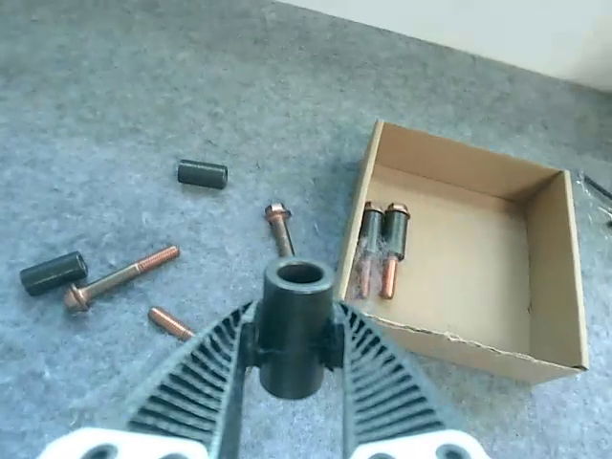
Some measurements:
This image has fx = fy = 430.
### Given 13cm, is the point at (366, 229) nearer the camera than that? Yes or no?
no

### From where the camera stands, is the point at (19, 410) or the point at (423, 276) closer?
That's the point at (19, 410).

### Which one's nearer, the point at (120, 211) or the point at (487, 40)?
Should be the point at (120, 211).

### Find out if the point at (386, 345) is farther than 5cm from the camera
Yes or no?
yes

### From this vantage point, how far off is the point at (496, 269)?
About 33.4cm from the camera.

### How far do you reckon the point at (423, 276) is from the point at (386, 345)?
roughly 22.5cm

### How far off is the point at (366, 229) from the point at (120, 211)?
Just about 17.9cm.

